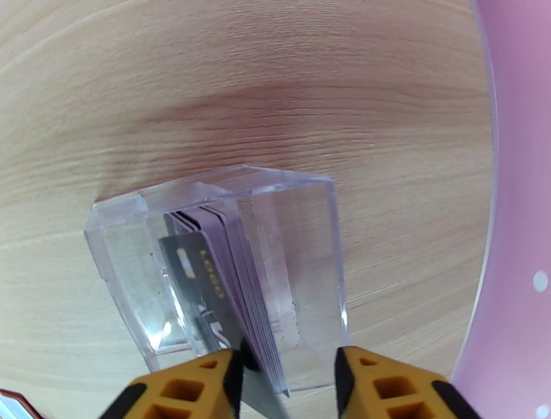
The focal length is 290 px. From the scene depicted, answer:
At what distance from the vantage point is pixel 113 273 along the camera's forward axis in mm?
147

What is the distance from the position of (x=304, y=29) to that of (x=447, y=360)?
33.2 cm

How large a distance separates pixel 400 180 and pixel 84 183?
0.192 metres

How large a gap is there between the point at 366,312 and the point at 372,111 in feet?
0.449

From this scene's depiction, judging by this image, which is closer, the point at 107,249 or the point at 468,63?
the point at 107,249

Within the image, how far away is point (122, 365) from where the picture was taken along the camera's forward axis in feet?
0.542

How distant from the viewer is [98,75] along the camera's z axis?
0.118 metres

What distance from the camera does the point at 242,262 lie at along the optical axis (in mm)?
90

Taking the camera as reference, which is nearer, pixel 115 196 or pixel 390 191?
pixel 115 196

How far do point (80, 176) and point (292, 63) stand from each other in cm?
13.4

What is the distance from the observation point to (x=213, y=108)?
140 mm

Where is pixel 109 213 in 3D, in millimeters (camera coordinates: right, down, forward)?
(-94, -2, 134)

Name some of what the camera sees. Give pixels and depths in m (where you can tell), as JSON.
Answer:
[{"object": "clear box", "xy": [302, 207]}, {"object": "credit cards", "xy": [213, 276], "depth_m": 0.088}]

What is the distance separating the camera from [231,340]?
0.314 feet

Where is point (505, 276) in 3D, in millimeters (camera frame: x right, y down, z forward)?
(250, 69, 250)

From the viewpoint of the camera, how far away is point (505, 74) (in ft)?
0.650

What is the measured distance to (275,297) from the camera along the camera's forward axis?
0.174 meters
